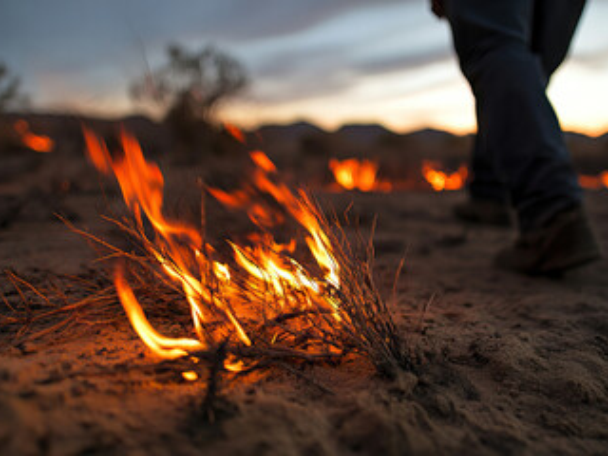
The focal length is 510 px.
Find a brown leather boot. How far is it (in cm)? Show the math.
Pixel: (551, 246)
Edges: (494, 265), (591, 232)
Span in pixels = √((591 - 494)² + (265 - 232)²) = 102 px
Real span ≈ 22.4 cm
Distance from the camera = focal length · real span / span in pixels = 510 · 22.4 / 102 = 112.0 cm
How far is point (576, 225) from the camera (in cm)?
107.9
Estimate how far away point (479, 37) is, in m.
1.06
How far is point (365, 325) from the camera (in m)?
0.70
